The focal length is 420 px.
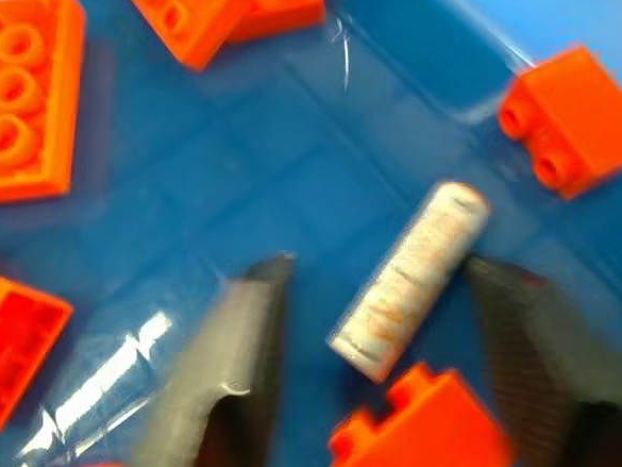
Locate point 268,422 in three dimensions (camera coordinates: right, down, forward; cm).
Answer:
(-0.7, 3.1, 6.8)

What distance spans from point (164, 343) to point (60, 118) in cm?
6.5

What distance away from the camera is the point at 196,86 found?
0.122 m

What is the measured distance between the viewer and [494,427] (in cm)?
8.3

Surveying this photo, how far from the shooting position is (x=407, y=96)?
121 millimetres

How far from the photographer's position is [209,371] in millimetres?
63

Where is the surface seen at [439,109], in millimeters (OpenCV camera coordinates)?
(37, -36, 120)

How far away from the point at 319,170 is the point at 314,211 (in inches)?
0.47

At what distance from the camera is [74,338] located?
0.103 metres

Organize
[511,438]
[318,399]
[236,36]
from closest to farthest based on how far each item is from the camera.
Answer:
[511,438] < [318,399] < [236,36]

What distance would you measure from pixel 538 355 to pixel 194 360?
0.181 feet

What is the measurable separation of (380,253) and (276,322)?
0.043 m

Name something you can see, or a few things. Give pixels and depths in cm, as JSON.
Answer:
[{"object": "silver-grey battery", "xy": [407, 282], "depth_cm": 9.6}]

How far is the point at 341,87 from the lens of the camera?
122 mm

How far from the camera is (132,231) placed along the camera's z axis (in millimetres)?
111

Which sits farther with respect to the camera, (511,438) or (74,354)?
(74,354)

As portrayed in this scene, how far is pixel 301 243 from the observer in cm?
11.0

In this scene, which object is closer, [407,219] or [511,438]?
[511,438]
